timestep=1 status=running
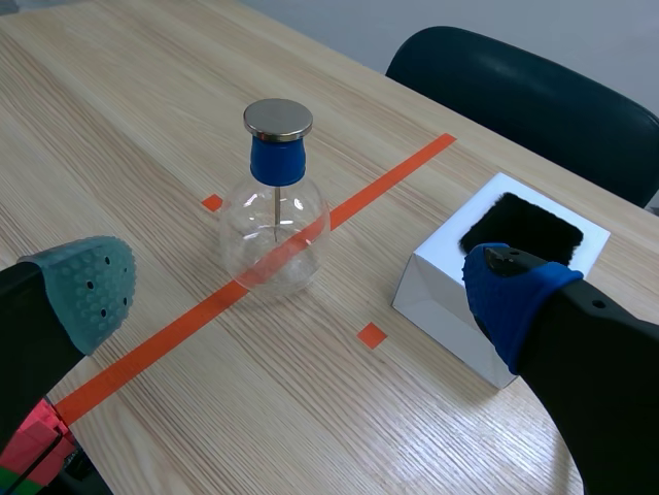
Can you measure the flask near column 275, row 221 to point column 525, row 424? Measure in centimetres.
25.2 cm
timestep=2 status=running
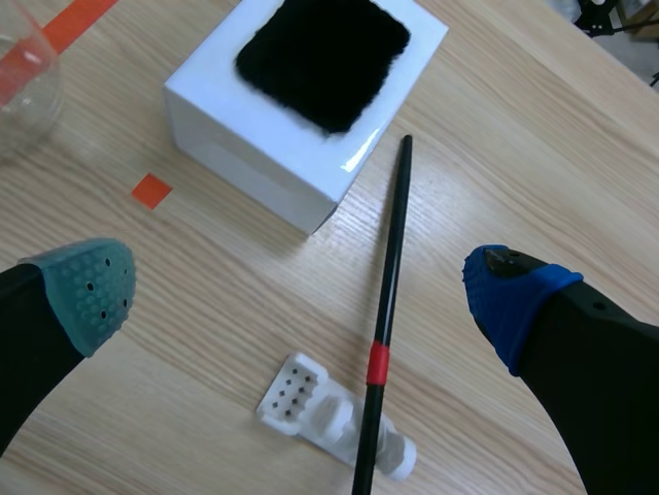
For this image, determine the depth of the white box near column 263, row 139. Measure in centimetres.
21.9 cm
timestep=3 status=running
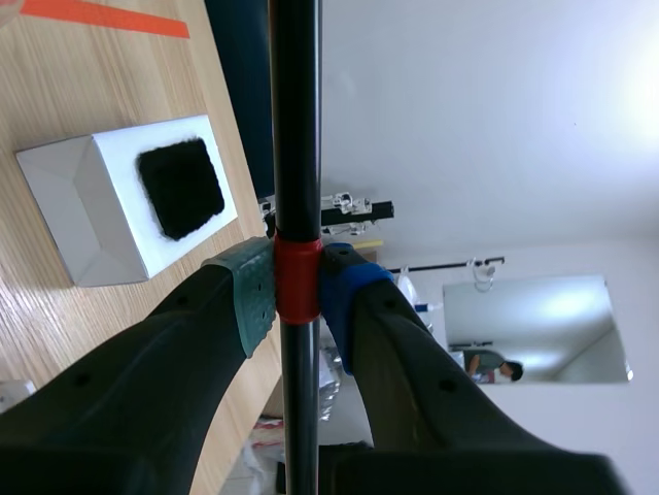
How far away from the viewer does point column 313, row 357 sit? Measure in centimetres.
13.1 cm
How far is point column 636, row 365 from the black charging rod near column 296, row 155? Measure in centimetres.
262.6 cm
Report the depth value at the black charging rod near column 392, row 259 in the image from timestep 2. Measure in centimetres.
28.9 cm
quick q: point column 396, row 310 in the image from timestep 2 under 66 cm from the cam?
yes
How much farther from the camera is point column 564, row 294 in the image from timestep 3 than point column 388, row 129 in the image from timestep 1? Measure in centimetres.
172.9 cm
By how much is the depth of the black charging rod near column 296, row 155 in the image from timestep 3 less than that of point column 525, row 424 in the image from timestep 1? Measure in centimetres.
21.3 cm
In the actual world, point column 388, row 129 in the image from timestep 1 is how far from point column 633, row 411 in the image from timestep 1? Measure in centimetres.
53.5 cm
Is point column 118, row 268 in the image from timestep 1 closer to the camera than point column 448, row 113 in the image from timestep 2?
yes
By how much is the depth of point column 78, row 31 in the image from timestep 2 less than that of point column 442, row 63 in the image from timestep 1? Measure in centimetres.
37.1 cm
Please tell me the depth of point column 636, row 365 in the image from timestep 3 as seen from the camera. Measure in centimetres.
208.6 cm
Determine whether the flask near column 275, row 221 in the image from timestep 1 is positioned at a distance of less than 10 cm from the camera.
no
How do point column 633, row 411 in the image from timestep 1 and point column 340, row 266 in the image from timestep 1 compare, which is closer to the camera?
point column 633, row 411 in the image from timestep 1
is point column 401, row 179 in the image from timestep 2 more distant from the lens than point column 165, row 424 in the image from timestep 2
yes
